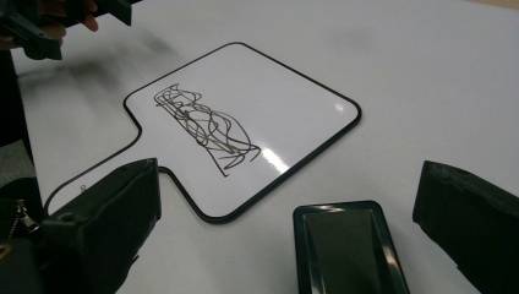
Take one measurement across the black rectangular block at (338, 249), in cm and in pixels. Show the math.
Actual size ≈ 4.8 cm
Edges: (296, 253), (393, 246)
Apparent size = √((393 − 296)² + (253 − 246)²) = 97 px
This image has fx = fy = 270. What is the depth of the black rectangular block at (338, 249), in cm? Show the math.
Depth = focal length × actual size / apparent size = 270 × 4.8 / 97 = 13.4 cm
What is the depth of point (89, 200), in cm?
6.2
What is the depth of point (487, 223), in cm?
6.6
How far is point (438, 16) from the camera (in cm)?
31.5
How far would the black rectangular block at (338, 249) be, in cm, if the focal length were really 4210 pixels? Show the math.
Depth = focal length × actual size / apparent size = 4210 × 4.8 / 97 = 208.3 cm
